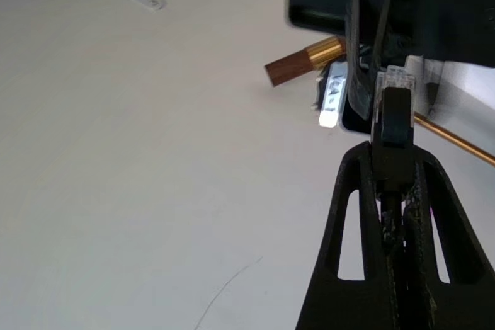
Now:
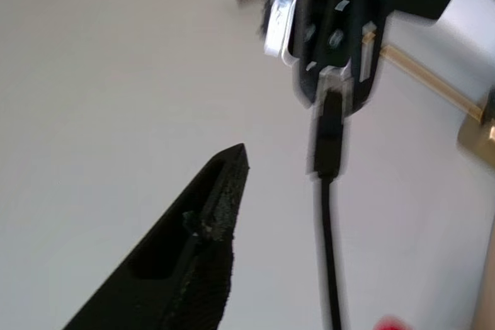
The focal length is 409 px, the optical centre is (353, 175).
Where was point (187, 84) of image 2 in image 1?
[224, 169]
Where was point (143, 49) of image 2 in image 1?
[182, 139]
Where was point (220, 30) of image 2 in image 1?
[255, 117]
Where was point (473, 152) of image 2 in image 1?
out of view
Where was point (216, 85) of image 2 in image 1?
[252, 168]
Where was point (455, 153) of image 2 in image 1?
out of view
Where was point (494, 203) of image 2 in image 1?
out of view
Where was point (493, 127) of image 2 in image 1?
out of view
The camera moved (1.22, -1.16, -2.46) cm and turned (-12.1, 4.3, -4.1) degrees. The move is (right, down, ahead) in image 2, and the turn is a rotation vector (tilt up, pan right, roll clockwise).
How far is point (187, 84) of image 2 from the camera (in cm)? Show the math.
In image 1: (224, 169)
Lens distortion: small
Corrected for the turn = (224, 169) rotated by (12.1, -4.3, 4.1) degrees = (189, 69)
Disparity in y = 69 - 84 = -15 px
Pixels from centre = 69 - 175 = -106 px
Depth = (focal length * move down - pixels from centre * move ahead) / disparity = (409 * (-1.16) - (-106) * (-2.46)) / (-15) = (-474.44 - 260.76) / (-15) = -735.2 / (-15) = 49.0 cm
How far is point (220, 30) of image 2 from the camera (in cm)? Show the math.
In image 1: (255, 117)
Lens distortion: small
Corrected for the turn = (255, 117) rotated by (12.1, -4.3, 4.1) degrees = (223, 14)
Disparity in y = 14 - 30 = -16 px
Pixels from centre = 14 - 175 = -161 px
Depth = (focal length * move down - pixels from centre * move ahead) / disparity = (409 * (-1.16) - (-161) * (-2.46)) / (-16) = (-474.44 - 396.06) / (-16) = -870.5 / (-16) = 54.4 cm
